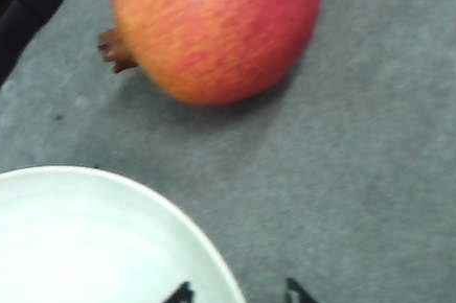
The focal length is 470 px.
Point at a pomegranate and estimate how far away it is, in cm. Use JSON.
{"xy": [215, 7], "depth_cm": 15.6}
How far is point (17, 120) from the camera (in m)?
0.254
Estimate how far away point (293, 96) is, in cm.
20.4
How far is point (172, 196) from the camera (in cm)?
20.0
